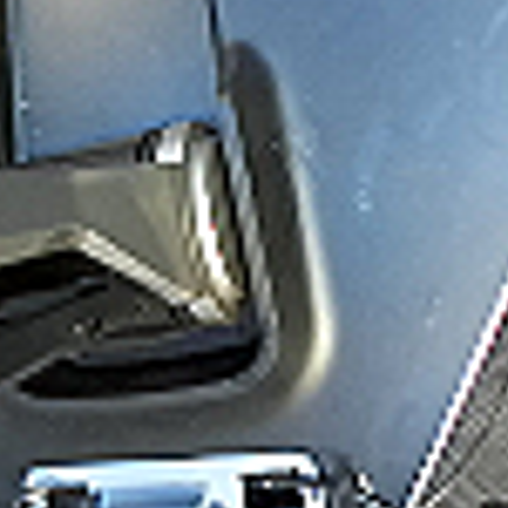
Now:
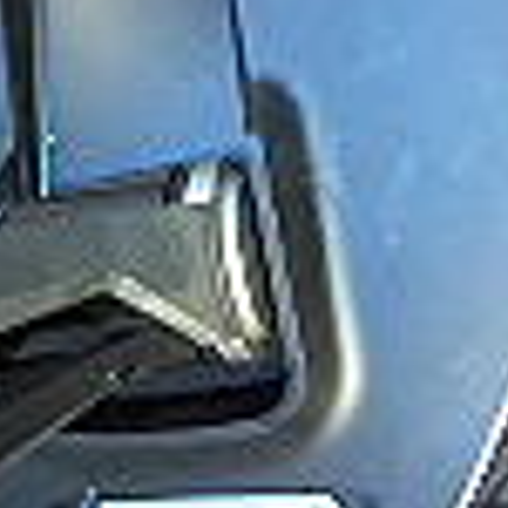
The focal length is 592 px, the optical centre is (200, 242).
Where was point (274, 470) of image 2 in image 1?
[249, 430]
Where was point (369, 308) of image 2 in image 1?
[341, 269]
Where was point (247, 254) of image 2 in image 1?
[220, 218]
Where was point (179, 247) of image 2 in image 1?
[148, 203]
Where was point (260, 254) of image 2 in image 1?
[233, 217]
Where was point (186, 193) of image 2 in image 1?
[158, 152]
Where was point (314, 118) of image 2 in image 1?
[287, 84]
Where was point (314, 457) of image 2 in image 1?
[288, 416]
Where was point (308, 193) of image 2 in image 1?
[281, 157]
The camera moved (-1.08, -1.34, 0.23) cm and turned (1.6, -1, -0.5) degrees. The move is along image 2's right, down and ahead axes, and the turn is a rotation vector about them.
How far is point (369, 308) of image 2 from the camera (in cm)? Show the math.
Match in image 1: (341, 269)
Lens distortion: small
With the camera's turn undone = (341, 269) rotated by (-1.6, 1, 0.5) degrees = (352, 287)
Parallax in y = 287 - 308 = -21 px
Pixels from centre = 287 - 242 = 45 px
Depth = (focal length * move down - pixels from centre * move ahead) / parallax = (592 * (-1.34) - 45 * 0.23) / (-21) = (-793.28 - 10.35) / (-21) = -803.63 / (-21) = 38.3 cm
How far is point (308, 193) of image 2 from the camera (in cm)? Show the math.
Match in image 1: (281, 157)
Lens distortion: small
With the camera's turn undone = (281, 157) rotated by (-1.6, 1, 0.5) degrees = (292, 174)
Parallax in y = 174 - 193 = -19 px
Pixels from centre = 174 - 242 = -68 px
Depth = (focal length * move down - pixels from centre * move ahead) / parallax = (592 * (-1.34) - (-68) * 0.23) / (-19) = (-793.28 - (-15.64)) / (-19) = -777.64 / (-19) = 40.9 cm
